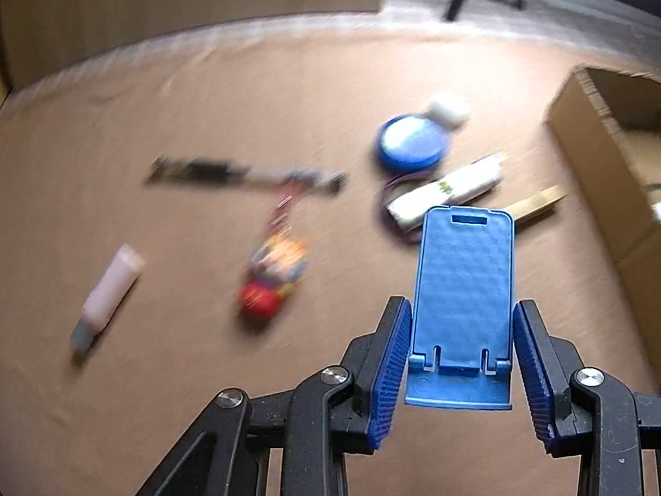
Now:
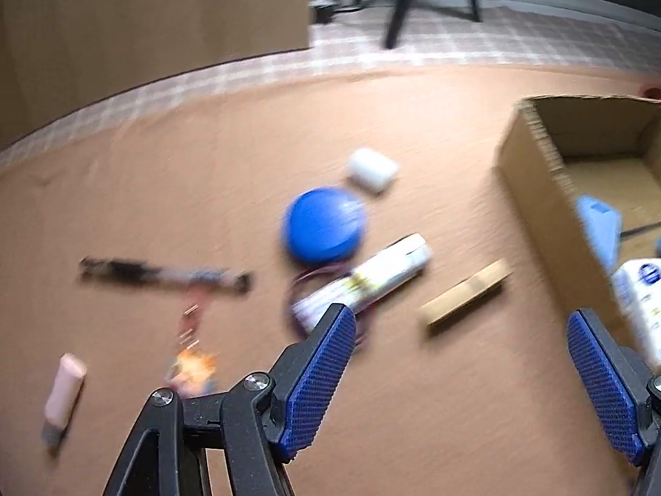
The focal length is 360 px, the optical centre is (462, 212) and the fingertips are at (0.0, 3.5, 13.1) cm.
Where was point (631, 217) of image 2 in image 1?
[652, 174]
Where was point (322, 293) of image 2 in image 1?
[415, 192]
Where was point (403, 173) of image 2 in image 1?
[474, 115]
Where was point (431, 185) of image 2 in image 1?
[496, 126]
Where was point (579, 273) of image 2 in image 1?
[623, 195]
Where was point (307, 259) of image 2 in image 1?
[399, 167]
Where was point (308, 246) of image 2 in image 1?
[400, 157]
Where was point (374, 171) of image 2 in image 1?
[452, 109]
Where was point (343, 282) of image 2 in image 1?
[431, 187]
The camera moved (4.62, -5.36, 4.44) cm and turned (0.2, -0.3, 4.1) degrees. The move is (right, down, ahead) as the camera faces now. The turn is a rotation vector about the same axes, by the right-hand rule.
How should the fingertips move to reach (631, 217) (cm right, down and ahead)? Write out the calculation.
In image 1: (652, 174)
Lens distortion: too large to triangulate
Depth: about 27.3 cm
Right of the camera: about 13.9 cm
Down from the camera: about 0.4 cm
Offset = (right, down, depth) - fingertips = (13.9, 0.4, 27.3) - (0.0, 3.5, 13.1) = (13.9, -3.1, 14.2) cm
Would closing now pinch that exact spot? no
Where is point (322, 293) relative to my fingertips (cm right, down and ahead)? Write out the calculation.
In image 1: (415, 192)
Lens distortion: too large to triangulate
Depth: about 18.2 cm
Right of the camera: about -7.6 cm
Down from the camera: about 4.4 cm
Offset = (right, down, depth) - fingertips = (-7.6, 4.4, 18.2) - (0.0, 3.5, 13.1) = (-7.6, 0.9, 5.1) cm
Would closing now pinch that exact spot? no
